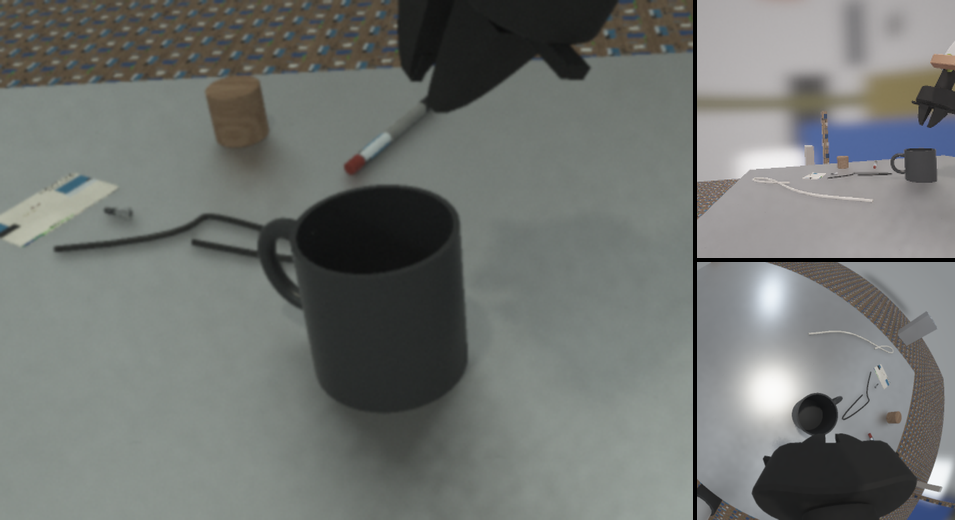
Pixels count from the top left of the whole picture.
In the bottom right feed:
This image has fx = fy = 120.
Can you tell me how I should move the hand, sideways, vertically and forward or back, to get to the card at <882, 376>?
Options: 21.0 cm to the left; 7.2 cm up; 26.8 cm forward | 21.0 cm to the right; 7.2 cm up; 26.8 cm forward | 21.0 cm to the right; 7.2 cm down; 26.8 cm forward | 21.0 cm to the left; 7.2 cm down; 26.8 cm forward
21.0 cm to the right; 7.2 cm up; 26.8 cm forward

Give the horizontal offset in the image from the fingertips to the cylinder at <894, 417>.
Options: 22.6 cm to the left | 22.6 cm to the right
22.6 cm to the right

Along the approach axis, how far is the cylinder at <894, 417> ahead of the jaws?
Options: 87.2 cm | 8.5 cm | 40.2 cm | 18.5 cm
18.5 cm

